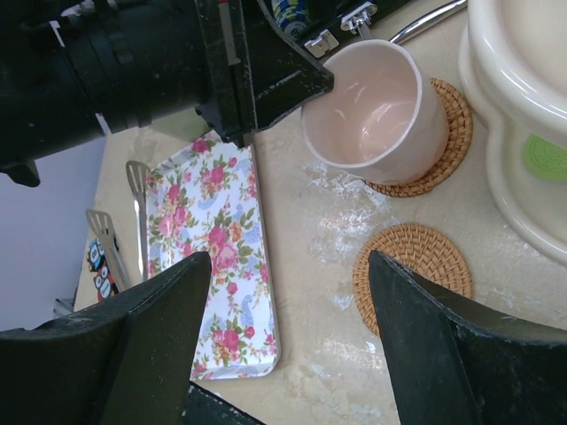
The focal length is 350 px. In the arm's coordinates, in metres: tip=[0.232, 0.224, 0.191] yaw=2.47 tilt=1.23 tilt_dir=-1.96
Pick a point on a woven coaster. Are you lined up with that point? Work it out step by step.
Woven coaster: at (426, 251)
Spot straight below the gripper: (421, 283)
Error right in the picture ≈ 0.008 m
Error up in the picture ≈ 0.025 m
Picture right, in the arm's axes = (cos(yaw), sin(yaw)) = (cos(2.47), sin(2.47)) = (-0.783, 0.622)
Picture up, in the arm's axes = (-sin(yaw), cos(yaw)) = (-0.622, -0.783)
Move = error right · picture right + error up · picture up = 0.008 · (-0.783, 0.622) + 0.025 · (-0.622, -0.783) = (-0.022, -0.015) m
Goal = tip + move = (0.232, 0.224) + (-0.022, -0.015) = (0.210, 0.209) m
Length of the move = √((-0.022)² + (-0.015)²) = 0.027 m
Lined up (within 0.02 m)? 0.027 ≥ 0.02, so no
